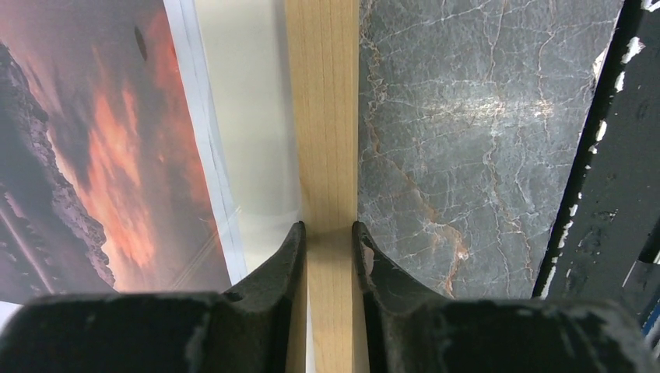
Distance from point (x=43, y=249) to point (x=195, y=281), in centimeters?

Estimated: 10.4 cm.

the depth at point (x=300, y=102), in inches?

The camera is 4.6 in from point (x=300, y=102).

